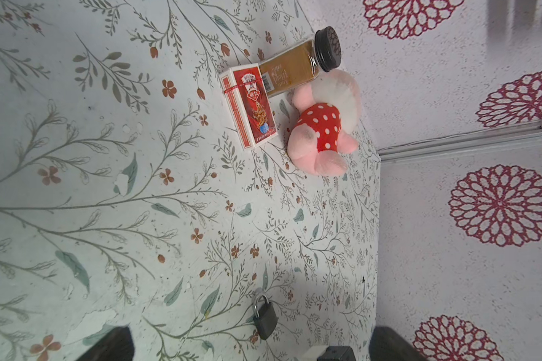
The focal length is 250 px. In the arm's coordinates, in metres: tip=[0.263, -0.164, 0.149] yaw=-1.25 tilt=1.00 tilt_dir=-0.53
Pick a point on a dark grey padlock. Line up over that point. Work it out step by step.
Dark grey padlock: at (265, 319)
Spot straight below the gripper: (249, 342)
Offset right in the picture ≈ 0.183 m
Offset up in the picture ≈ -0.063 m (as if seen from straight overhead; perspective puts the point's pixel above the landing spot)
Picture right, in the arm's axes = (cos(yaw), sin(yaw)) = (cos(-1.25), sin(-1.25)) = (0.315, -0.949)
Picture up, in the arm's axes = (-sin(yaw), cos(yaw)) = (0.949, 0.315)
Move = offset right × picture right + offset up × picture up = 0.183 × (0.315, -0.949) + (-0.063) × (0.949, 0.315) = (-0.002, -0.194) m
Goal = tip + move = (0.263, -0.164) + (-0.002, -0.194) = (0.261, -0.358) m
Distance to move = √((-0.002)² + (-0.194)²) = 0.194 m
Lined up to begin with (within 0.02 m)? 0.194 ≥ 0.02, so no
